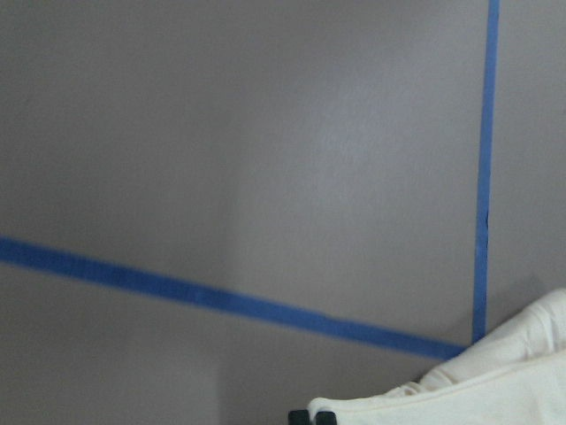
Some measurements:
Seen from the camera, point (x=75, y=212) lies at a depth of 18.9 cm.
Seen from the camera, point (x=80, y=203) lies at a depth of 19.0 cm.
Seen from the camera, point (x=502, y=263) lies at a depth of 26.0 cm.
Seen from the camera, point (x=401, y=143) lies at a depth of 25.4 cm.
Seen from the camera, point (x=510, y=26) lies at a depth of 30.7 cm.
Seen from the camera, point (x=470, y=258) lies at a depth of 25.3 cm.
